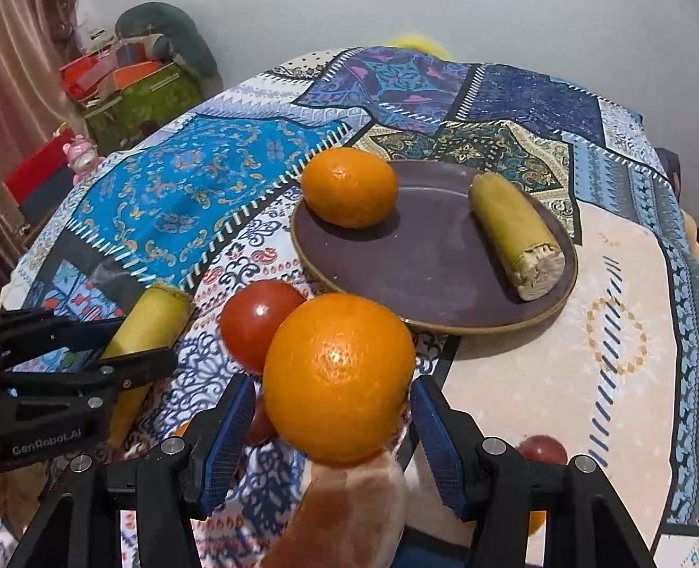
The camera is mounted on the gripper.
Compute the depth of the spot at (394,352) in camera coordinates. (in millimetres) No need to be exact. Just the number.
111
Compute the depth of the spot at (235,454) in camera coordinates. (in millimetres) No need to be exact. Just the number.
86
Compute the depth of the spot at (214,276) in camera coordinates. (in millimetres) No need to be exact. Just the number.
206
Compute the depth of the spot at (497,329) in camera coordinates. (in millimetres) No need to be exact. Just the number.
139
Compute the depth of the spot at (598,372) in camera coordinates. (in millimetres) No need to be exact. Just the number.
145
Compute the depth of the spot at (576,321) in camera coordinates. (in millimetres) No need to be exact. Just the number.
165
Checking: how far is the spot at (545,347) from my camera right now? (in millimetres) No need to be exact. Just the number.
158
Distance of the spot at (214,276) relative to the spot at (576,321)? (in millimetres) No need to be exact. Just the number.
234
